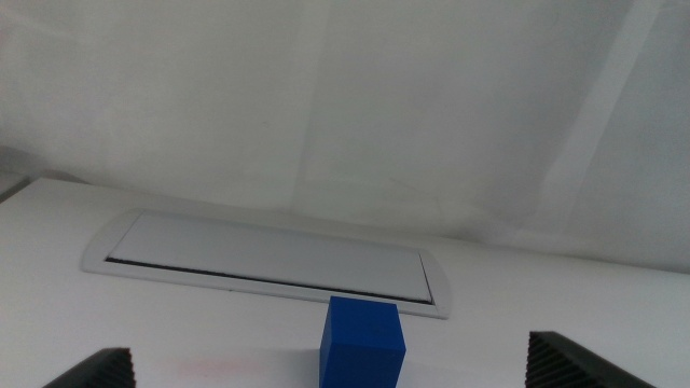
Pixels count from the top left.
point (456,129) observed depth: 0.54 metres
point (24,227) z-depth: 0.45 metres
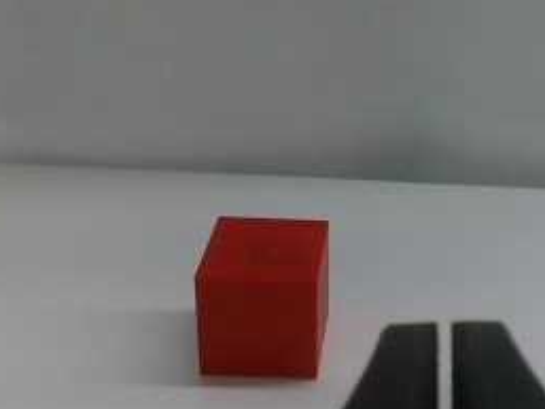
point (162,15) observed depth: 0.56 metres
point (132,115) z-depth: 0.60 metres
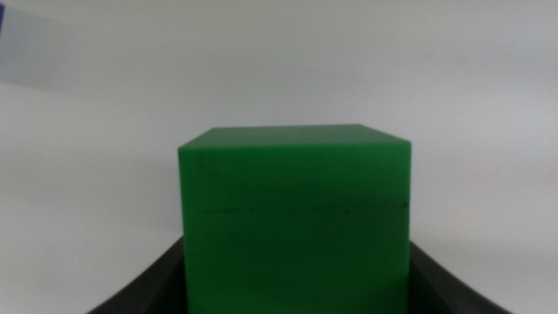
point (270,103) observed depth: 0.27 metres
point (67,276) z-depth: 0.27 metres
